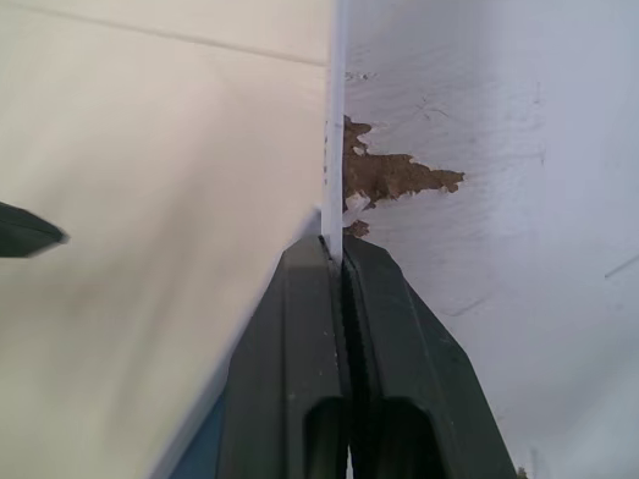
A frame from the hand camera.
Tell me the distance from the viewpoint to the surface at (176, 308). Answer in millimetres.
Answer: 276 mm
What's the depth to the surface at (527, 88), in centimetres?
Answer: 15.7 cm
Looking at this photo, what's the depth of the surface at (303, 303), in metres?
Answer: 0.070 m
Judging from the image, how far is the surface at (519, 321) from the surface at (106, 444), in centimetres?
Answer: 22.3 cm
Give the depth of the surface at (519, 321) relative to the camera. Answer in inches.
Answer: 5.2 in
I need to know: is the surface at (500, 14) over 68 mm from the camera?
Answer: yep
